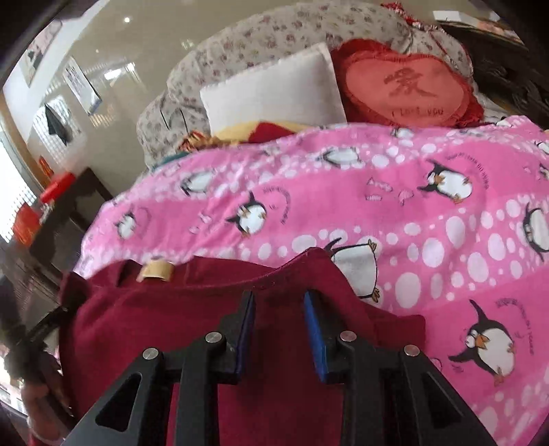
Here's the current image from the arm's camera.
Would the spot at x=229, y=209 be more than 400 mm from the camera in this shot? nope
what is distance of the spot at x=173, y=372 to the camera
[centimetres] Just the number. 6.2
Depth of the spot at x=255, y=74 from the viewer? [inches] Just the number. 17.5
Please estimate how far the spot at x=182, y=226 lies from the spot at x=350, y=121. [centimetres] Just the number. 48.8
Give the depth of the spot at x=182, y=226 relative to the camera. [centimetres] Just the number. 23.5
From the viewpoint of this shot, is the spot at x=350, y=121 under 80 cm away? yep
